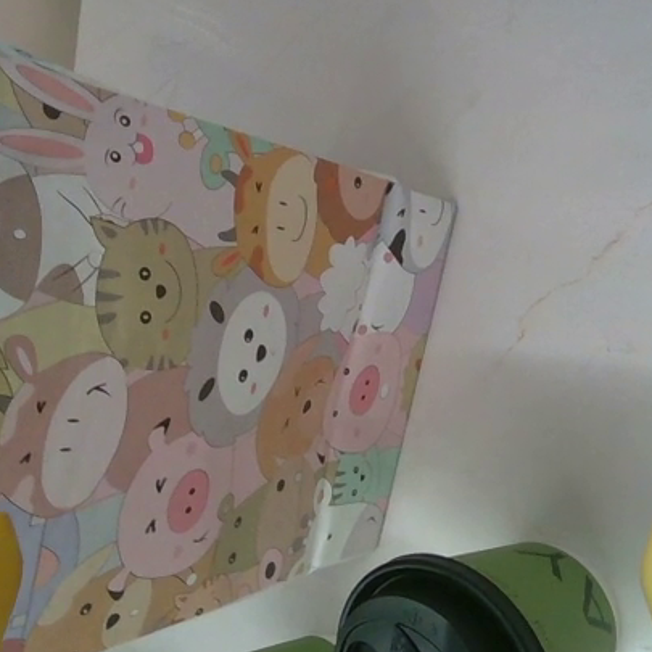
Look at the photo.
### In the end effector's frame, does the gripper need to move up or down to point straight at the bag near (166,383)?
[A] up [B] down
[B] down

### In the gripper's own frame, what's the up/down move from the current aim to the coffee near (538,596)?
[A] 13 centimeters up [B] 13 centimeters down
[B] 13 centimeters down

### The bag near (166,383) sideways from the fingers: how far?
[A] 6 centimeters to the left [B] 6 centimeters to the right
[A] 6 centimeters to the left

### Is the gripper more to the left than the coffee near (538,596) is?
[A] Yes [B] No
[A] Yes

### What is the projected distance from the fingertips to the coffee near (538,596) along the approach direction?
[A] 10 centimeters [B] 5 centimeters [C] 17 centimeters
[A] 10 centimeters

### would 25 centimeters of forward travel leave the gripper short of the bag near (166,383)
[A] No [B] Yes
[A] No

